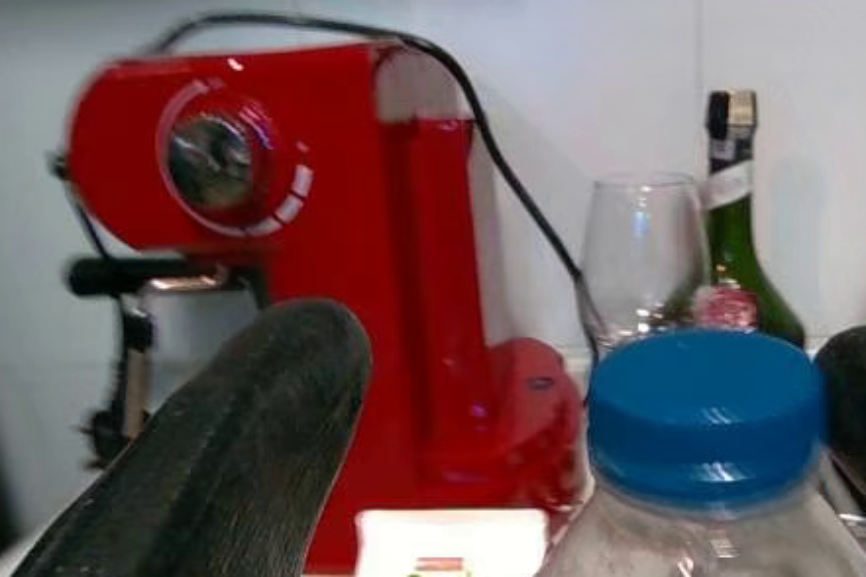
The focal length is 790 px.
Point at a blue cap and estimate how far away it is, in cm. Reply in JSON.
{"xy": [703, 415], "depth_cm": 9.1}
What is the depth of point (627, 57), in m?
0.544
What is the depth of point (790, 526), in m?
0.096
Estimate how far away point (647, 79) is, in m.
0.546
